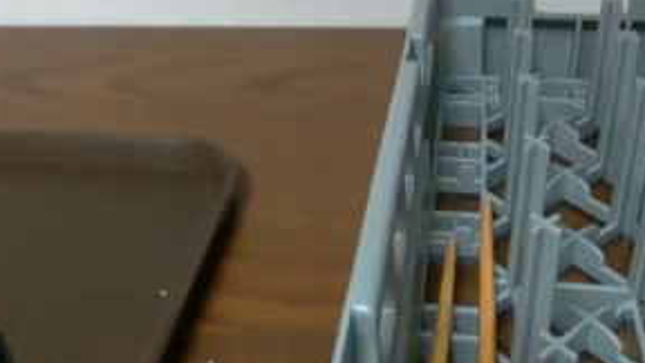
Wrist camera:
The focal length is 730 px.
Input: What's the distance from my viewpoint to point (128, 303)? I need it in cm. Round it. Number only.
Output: 36
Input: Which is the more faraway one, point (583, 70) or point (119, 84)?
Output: point (119, 84)
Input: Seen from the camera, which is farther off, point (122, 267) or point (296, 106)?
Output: point (296, 106)
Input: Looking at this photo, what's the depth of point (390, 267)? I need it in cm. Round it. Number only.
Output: 24
